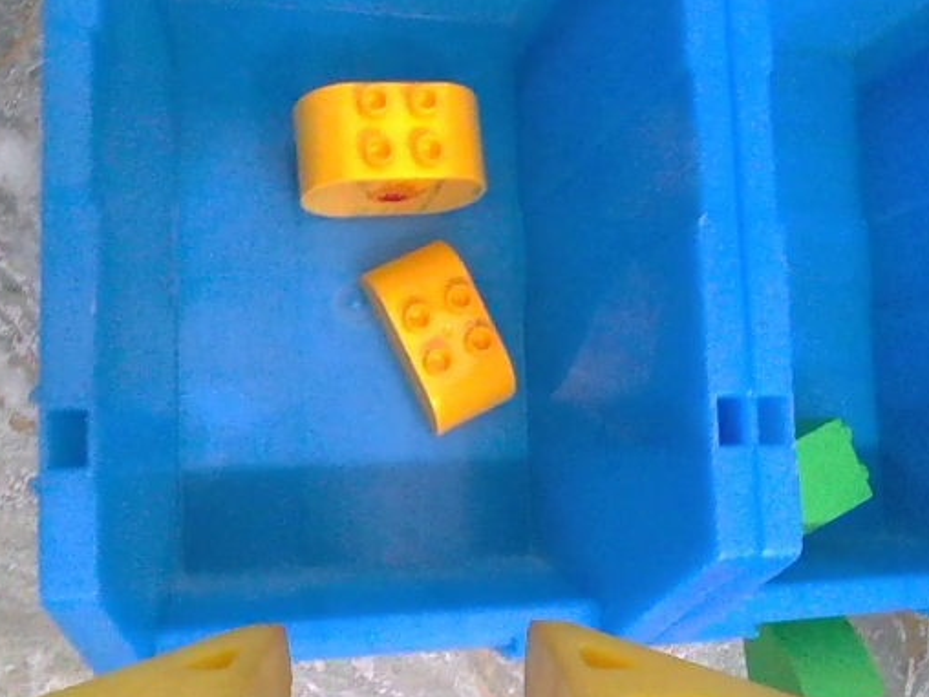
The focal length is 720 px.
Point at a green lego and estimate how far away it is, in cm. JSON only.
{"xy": [834, 480], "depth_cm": 25.3}
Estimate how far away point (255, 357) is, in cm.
25.1
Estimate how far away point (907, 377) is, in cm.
27.9
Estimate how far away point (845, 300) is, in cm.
29.5
